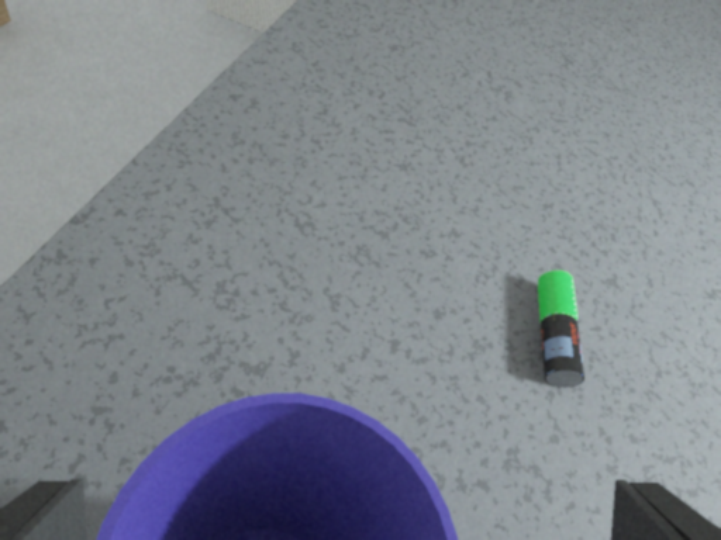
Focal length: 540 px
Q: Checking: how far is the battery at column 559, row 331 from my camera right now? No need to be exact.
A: 12 inches
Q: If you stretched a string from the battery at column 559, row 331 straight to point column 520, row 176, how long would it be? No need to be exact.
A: 6 inches
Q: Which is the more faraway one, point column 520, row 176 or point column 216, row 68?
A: point column 216, row 68
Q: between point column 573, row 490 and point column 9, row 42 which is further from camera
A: point column 9, row 42
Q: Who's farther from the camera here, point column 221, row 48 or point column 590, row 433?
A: point column 221, row 48
